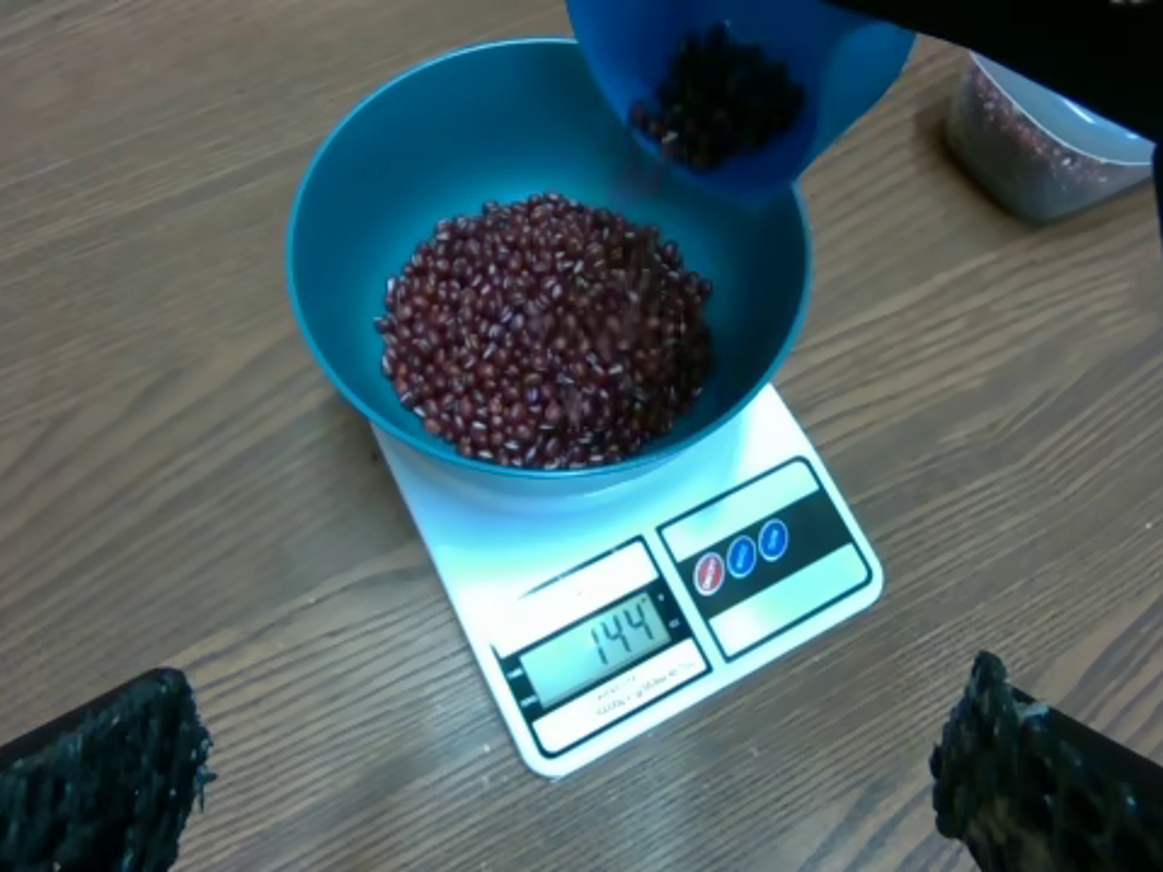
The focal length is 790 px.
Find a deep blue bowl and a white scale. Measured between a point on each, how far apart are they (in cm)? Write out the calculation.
Deep blue bowl: at (333, 267), depth ≈ 26.7 cm
White scale: at (476, 558), depth ≈ 29.0 cm
Offset across the image ≈ 11.2 cm
Depth offset = 29.0 - 26.7 = 2.3 cm
Distance = sqrt(offset across the image^2 + depth offset^2) = sqrt(11.2^2 + 2.3^2) = 11.4 cm
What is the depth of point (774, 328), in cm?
26.0
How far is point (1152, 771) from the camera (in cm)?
7.0
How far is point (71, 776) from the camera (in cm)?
7.3
